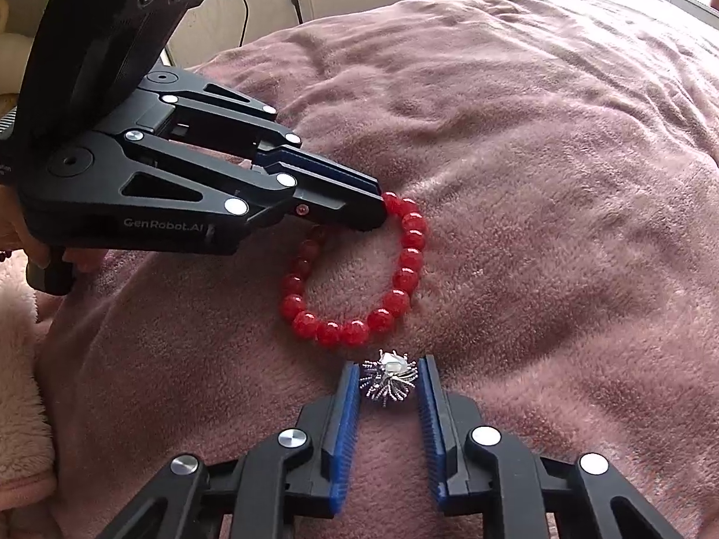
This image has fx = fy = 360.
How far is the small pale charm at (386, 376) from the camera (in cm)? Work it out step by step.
Physical size ≈ 1.6 cm
Endpoints: (376, 361), (403, 400)
Size in the image = √((403 - 376)² + (400 - 361)²) = 47 px
Depth = focal length × physical size / size in the image = 360 × 1.6 / 47 = 12.3 cm
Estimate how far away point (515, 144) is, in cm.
16.7
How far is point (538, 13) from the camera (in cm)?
29.3
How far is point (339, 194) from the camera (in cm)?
14.1
